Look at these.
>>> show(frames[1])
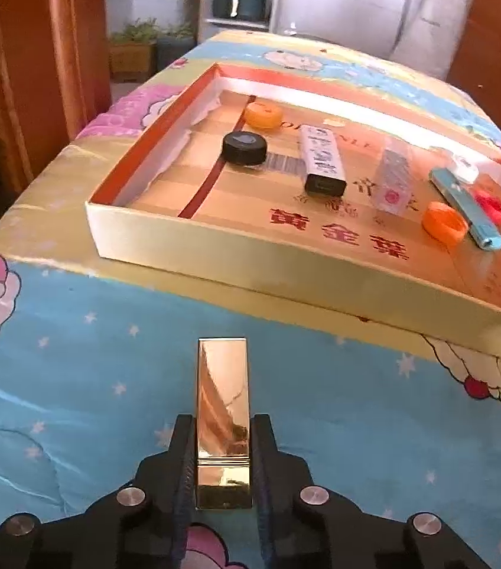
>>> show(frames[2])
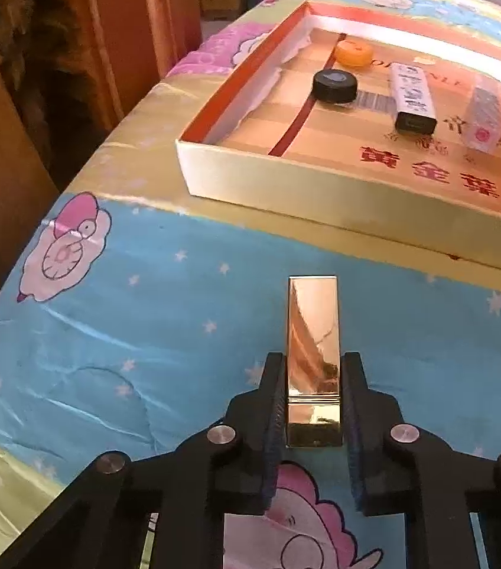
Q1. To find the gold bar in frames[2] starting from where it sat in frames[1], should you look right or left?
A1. right

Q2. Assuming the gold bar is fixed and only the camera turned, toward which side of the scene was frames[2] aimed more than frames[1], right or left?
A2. left

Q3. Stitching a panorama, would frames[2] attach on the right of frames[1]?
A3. no

